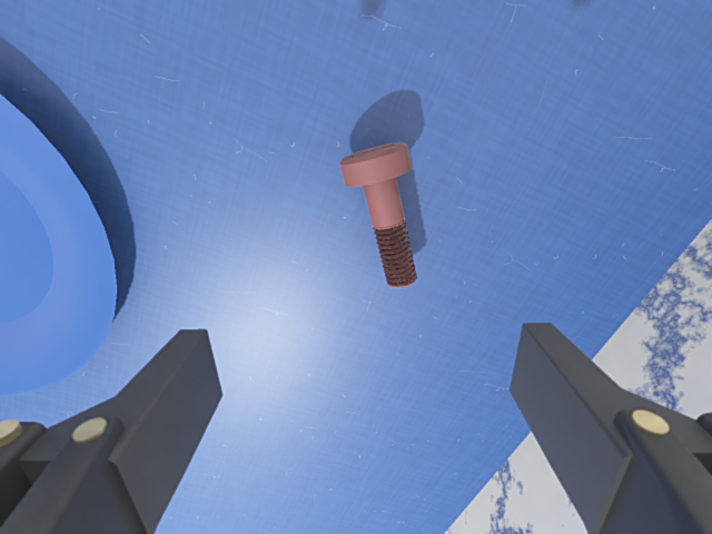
Prompt: Which is nearer to us in this shot, the surface at (536, 462) or the bolt near (385, 205)? Answer in JSON.
Response: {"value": "bolt near (385, 205)"}

Prompt: When you look at this photo, can you tell me which of the two, the surface at (550, 299) or the surface at (293, 450), is positioned farther away from the camera that took it? Answer in JSON.
Response: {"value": "surface at (293, 450)"}

Prompt: Depth order question: does the surface at (75, 276) come after the surface at (448, 435) going away from the camera? Answer in JSON.
Response: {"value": false}

Prompt: More than 500 mm between the camera and the surface at (270, 387)? Answer in JSON.
Response: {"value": false}

Prompt: Need depth of the surface at (411, 404) from the camera. [millimeters] Answer in JSON.
Response: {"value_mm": 284}

Prompt: Give me the direct distance from the surface at (550, 299) to the bolt near (385, 205). [millimeters] Answer in JSON.
Response: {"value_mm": 148}

Prompt: Straight-line distance, the surface at (293, 450) to the surface at (75, 276), in millimeters? Answer in JSON.
Response: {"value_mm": 216}

Prompt: Between the surface at (270, 387) and the surface at (411, 404), what's the distance, in millimeters? Answer in JSON.
Response: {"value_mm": 115}

